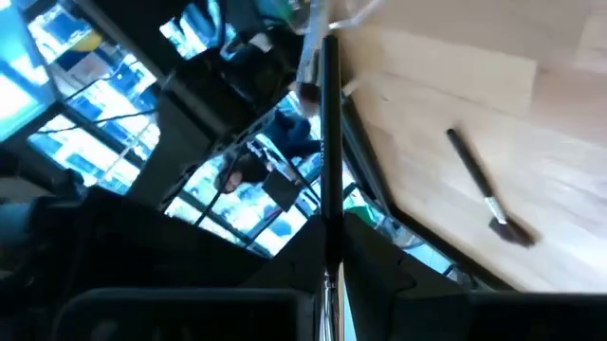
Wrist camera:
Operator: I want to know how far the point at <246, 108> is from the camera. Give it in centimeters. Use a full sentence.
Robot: The depth of the point at <246, 108> is 29.0 centimeters.
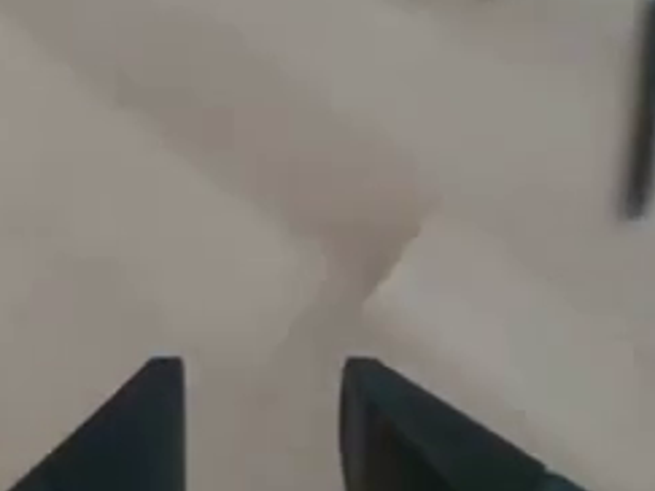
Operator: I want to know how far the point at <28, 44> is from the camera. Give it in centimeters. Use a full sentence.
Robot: The depth of the point at <28, 44> is 28.0 centimeters.
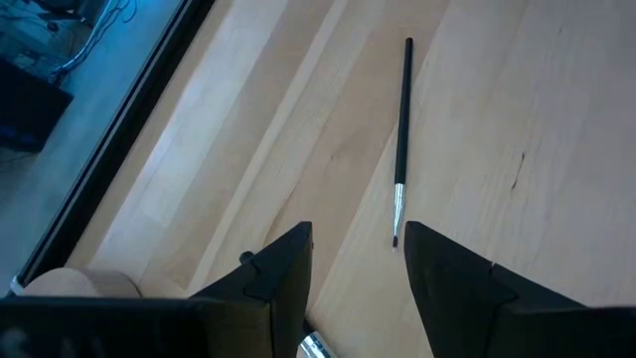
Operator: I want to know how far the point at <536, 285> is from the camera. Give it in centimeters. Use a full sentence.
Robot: The depth of the point at <536, 285> is 6.4 centimeters.
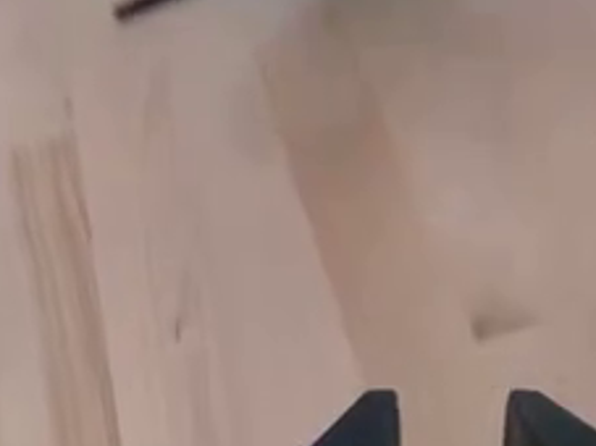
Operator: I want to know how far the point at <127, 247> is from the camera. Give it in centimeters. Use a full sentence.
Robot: The depth of the point at <127, 247> is 37.8 centimeters.
